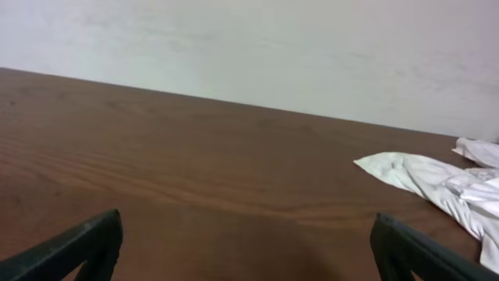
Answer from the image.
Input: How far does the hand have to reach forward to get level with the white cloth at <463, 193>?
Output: 232 millimeters
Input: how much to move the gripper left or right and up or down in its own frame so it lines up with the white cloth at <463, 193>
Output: right: 316 millimeters / down: 154 millimeters
